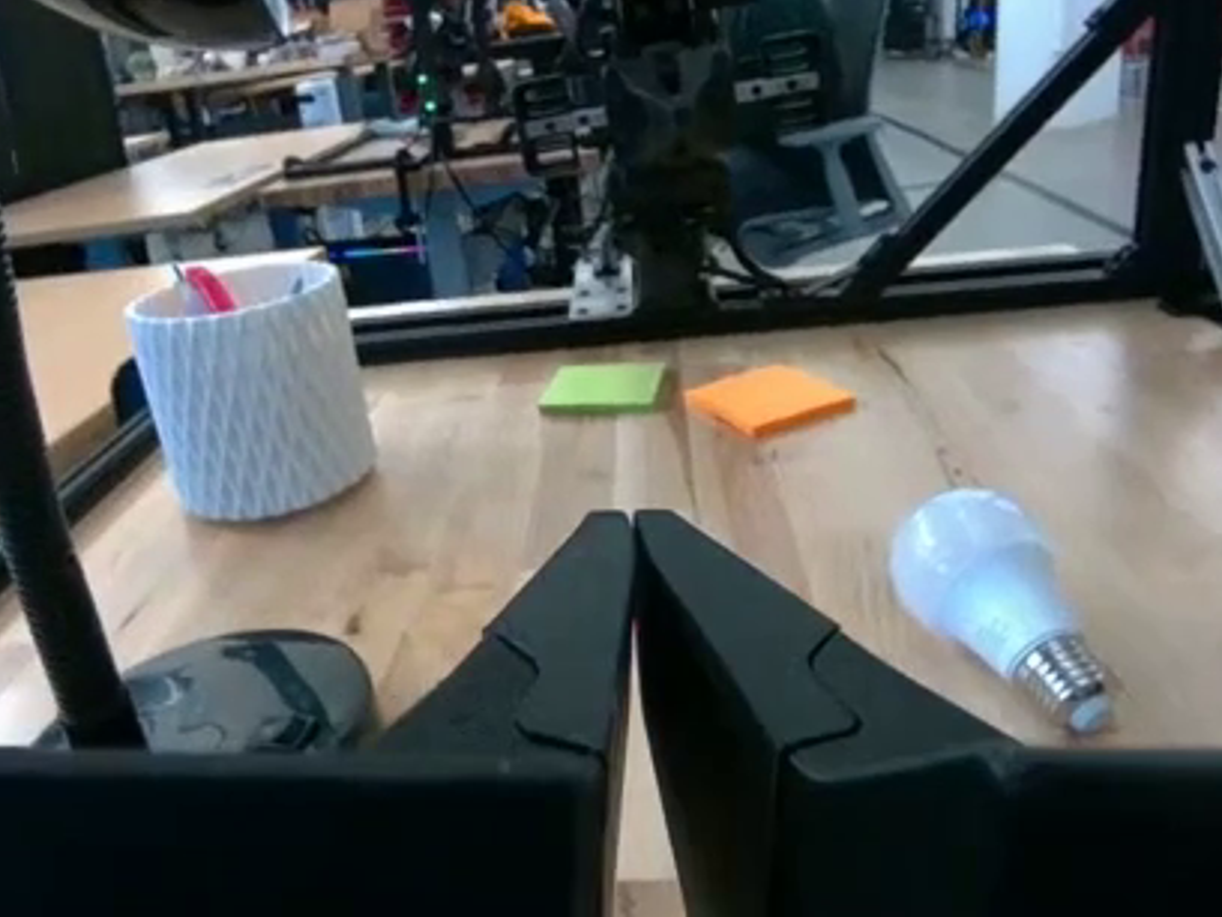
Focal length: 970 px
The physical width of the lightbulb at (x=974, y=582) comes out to 4.3cm.
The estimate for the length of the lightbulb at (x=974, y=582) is 7.6cm.
